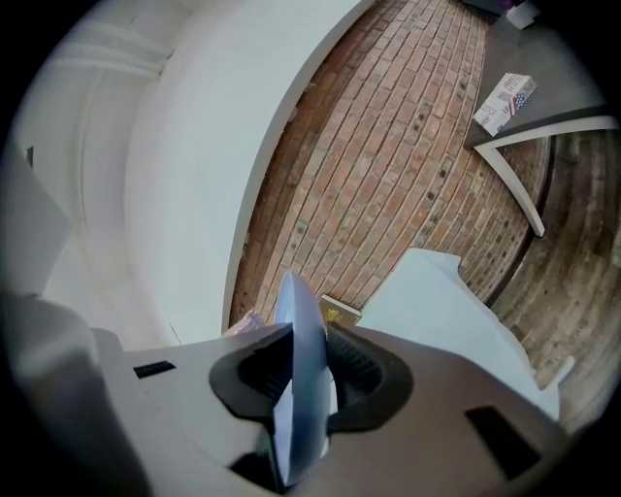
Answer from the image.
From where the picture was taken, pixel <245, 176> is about 47.1 cm away.
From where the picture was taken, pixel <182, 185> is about 54.5 cm away.
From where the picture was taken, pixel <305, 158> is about 53.7 cm away.
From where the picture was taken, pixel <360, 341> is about 7.6 cm away.
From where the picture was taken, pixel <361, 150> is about 48.3 cm away.
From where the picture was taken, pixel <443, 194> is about 45.1 cm away.
